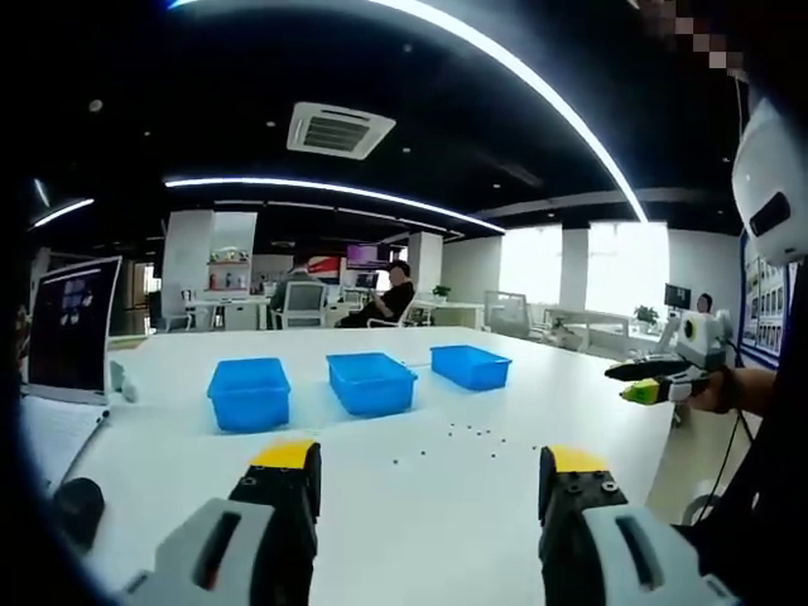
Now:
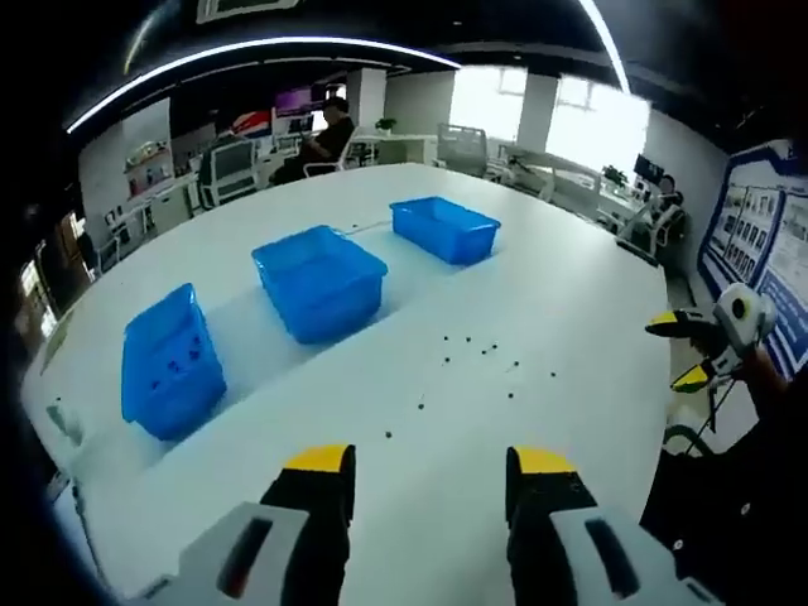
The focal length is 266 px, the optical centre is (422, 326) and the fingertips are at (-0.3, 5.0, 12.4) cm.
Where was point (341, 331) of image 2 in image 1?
[380, 411]
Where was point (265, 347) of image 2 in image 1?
[323, 410]
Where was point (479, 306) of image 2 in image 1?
[483, 412]
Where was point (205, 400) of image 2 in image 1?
[270, 419]
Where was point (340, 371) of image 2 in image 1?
[374, 430]
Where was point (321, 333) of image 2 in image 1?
[366, 409]
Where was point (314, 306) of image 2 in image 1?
[364, 388]
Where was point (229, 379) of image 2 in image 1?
[291, 418]
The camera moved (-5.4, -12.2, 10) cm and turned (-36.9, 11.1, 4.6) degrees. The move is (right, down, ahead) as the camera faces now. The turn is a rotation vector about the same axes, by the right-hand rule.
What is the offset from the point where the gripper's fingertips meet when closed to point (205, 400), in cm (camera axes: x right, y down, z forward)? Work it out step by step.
Same point in image 1: (270, 419)
Lens distortion: large, but it mostly cancels out here
With the camera's turn undone = (270, 419) rotated by (36.9, -11.1, -4.6) degrees = (199, 258)
Shift in y = 258 − 400 = -142 px
Pixels from centre = 258 − 326 = -68 px
Depth = (focal length × move down − pixels from centre × move ahead) ÷ shift = (266 × (-12.2) − (-68) × 10) ÷ (-142) = (-3245.2 − (-680)) ÷ (-142) = -2565.2 ÷ (-142) = 18.1 cm
Right of the camera ≈ -20.6 cm
Down from the camera ≈ 7.0 cm
From the fingertips = (right, down, depth) − fingertips = (-20.6, 7.0, 18.1) − (-0.3, 5.0, 12.4) = (-20.3, 2.0, 5.7) cm
Between the fingers? no
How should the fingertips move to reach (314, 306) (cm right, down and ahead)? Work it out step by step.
Same point in image 1: (364, 388)
Lens distortion: small
With the camera's turn undone = (364, 388) rotated by (36.9, -11.1, -4.6) degrees = (298, 214)
Shift in y = 214 − 306 = -92 px
Pixels from centre = 214 − 326 = -112 px
Depth = (focal length × move down − pixels from centre × move ahead) ÷ shift = (266 × (-12.2) − (-112) × 10) ÷ (-92) = (-3245.2 − (-1120)) ÷ (-92) = -2125.2 ÷ (-92) = 23.1 cm
Right of the camera ≈ -10.0 cm
Down from the camera ≈ -1.9 cm
From the fingertips = (right, down, depth) − fingertips = (-10.0, -1.9, 23.1) − (-0.3, 5.0, 12.4) = (-9.7, -6.9, 10.7) cm
Between the fingers? no
